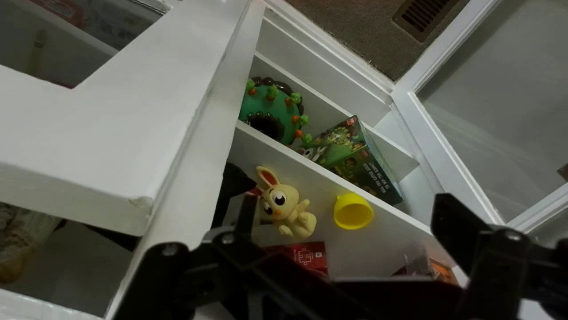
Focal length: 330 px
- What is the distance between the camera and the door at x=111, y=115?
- 17.0 centimeters
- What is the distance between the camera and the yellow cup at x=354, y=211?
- 50.2 centimeters
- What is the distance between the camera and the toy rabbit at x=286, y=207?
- 47.2 centimeters
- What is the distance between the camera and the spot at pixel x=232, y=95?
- 43.5 centimeters
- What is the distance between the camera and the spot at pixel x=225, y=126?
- 37.2 centimeters
